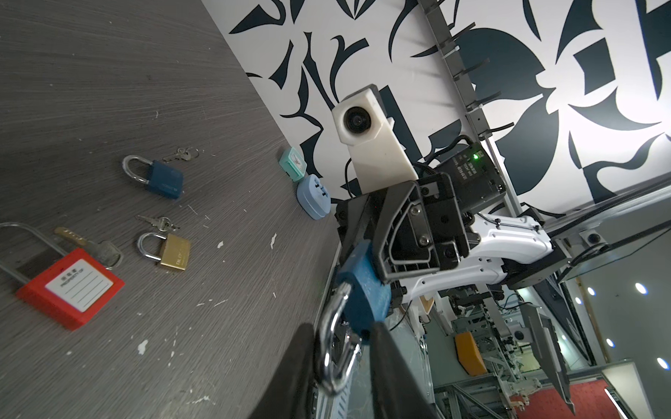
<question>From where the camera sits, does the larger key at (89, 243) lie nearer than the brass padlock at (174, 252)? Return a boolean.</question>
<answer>true</answer>
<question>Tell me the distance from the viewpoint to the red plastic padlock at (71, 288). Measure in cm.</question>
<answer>19.8 centimetres</answer>
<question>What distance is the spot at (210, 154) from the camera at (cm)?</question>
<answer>40.3 centimetres</answer>
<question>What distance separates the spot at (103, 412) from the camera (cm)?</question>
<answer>20.4 centimetres</answer>
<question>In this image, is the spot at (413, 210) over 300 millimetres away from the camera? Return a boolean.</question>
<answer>false</answer>
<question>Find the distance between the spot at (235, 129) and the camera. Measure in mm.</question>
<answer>488 millimetres</answer>
